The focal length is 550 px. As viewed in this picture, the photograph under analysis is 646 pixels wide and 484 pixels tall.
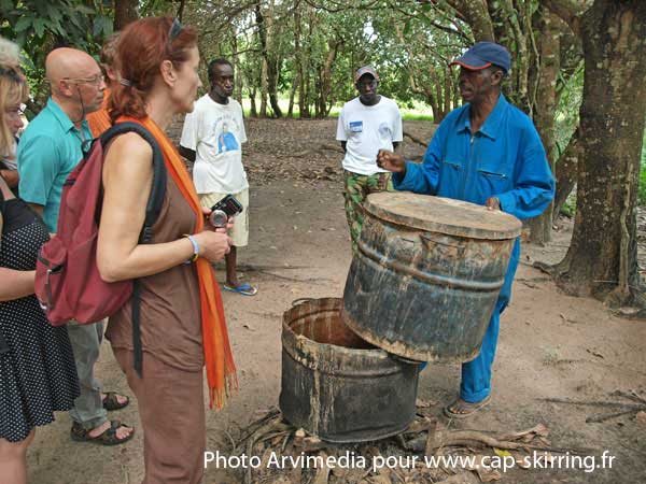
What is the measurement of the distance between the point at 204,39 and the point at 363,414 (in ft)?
36.4

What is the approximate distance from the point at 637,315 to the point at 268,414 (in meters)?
3.58

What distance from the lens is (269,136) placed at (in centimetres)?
1588

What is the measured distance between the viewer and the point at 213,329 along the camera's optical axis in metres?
2.01

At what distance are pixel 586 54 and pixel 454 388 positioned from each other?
3392 millimetres

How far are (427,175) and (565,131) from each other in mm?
7424

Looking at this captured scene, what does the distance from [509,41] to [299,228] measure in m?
3.49

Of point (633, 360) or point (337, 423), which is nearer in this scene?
point (337, 423)

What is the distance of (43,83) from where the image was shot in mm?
5457

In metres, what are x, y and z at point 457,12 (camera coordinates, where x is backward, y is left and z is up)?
(-6.95, -1.69, 2.90)

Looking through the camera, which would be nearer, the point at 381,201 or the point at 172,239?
the point at 172,239

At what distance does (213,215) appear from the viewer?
2.05m

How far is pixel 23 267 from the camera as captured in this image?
81.7 inches

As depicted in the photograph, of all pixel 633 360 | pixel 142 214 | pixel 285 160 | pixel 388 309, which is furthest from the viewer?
pixel 285 160

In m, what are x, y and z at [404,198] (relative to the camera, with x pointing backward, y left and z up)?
(-2.80, -0.41, 0.22)

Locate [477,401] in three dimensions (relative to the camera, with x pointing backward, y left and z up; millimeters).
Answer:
(-3535, -992, -1026)

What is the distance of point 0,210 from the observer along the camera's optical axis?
1.97 metres

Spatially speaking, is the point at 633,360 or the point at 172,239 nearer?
the point at 172,239

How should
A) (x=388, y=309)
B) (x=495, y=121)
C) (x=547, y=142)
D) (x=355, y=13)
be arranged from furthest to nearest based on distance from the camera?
1. (x=355, y=13)
2. (x=547, y=142)
3. (x=495, y=121)
4. (x=388, y=309)

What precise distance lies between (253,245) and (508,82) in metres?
3.61

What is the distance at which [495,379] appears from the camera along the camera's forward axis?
13.1ft

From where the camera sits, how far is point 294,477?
2.76m

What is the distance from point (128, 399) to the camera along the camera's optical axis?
3.53 meters
